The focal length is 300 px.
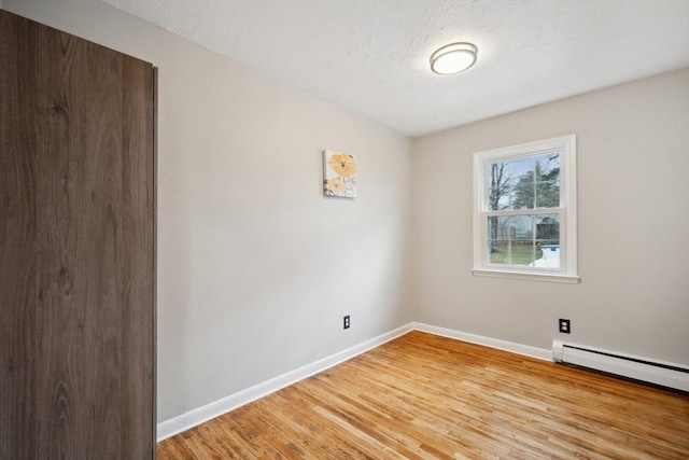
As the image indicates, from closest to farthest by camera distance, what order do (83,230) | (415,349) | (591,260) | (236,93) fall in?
(83,230), (236,93), (591,260), (415,349)

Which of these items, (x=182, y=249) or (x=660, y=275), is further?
(x=660, y=275)

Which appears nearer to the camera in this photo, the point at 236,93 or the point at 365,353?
the point at 236,93

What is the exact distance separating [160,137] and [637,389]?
3781 millimetres

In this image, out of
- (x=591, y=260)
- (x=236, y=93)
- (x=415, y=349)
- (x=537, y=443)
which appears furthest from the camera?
(x=415, y=349)

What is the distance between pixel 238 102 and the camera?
7.02 feet

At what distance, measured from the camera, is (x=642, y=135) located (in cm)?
244

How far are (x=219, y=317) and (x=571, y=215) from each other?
309 centimetres

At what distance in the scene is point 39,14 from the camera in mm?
1427

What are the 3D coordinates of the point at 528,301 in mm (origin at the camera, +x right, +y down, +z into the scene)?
(1820, 705, 2973)

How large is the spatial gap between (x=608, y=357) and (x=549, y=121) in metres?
2.14

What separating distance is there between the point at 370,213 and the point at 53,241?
8.35 feet

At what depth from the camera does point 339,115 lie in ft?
9.46

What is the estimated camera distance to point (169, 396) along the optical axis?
1.78 metres

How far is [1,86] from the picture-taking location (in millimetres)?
944

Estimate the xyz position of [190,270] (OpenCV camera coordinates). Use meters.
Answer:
(-0.97, 0.26, 1.88)

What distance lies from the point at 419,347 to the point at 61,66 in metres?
3.34

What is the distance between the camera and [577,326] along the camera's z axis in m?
2.71

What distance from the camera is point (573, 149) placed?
2725 millimetres

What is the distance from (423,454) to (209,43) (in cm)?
276

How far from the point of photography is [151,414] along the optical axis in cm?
124

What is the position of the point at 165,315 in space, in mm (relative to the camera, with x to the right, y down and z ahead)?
(-1059, 503, 1771)

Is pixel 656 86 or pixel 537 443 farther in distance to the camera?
pixel 656 86
